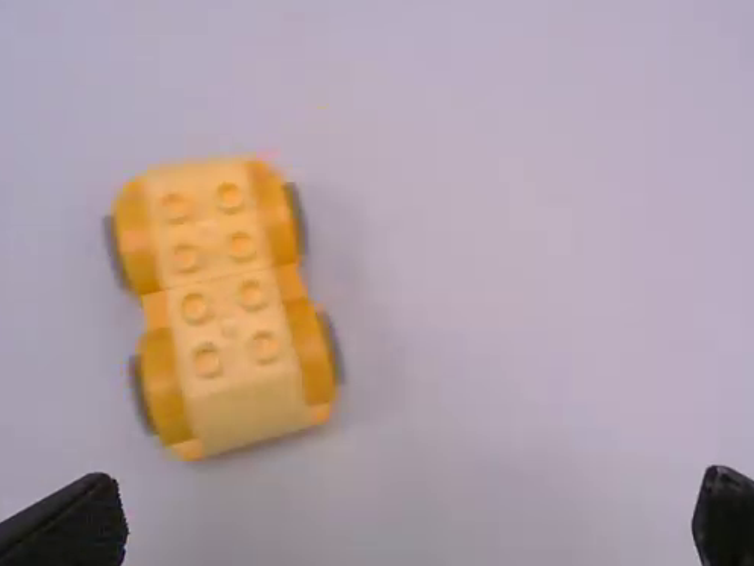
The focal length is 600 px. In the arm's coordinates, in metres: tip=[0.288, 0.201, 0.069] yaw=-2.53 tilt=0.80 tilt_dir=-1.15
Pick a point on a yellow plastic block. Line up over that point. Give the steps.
Yellow plastic block: pixel (235, 358)
Going straight down, the gripper lands at: (348, 498)
Offset right in the image ~ -0.035 m
Offset up in the image ~ 0.038 m
Image right, in the arm's axes = (cos(yaw), sin(yaw)) = (cos(-2.53), sin(-2.53)) = (-0.819, -0.574)
Image up, in the arm's axes = (-sin(yaw), cos(yaw)) = (0.574, -0.819)
Move = offset right * image right + offset up * image up = -0.035 * (-0.819, -0.574) + 0.038 * (0.574, -0.819) = (0.050, -0.011) m
Goal = tip + move = (0.288, 0.201) + (0.050, -0.011) = (0.338, 0.190) m
Length of the move = sqrt(0.050**2 + (-0.011)**2) = 0.051 m
Lined up already (within 0.02 m)? 0.051 >= 0.02, so no
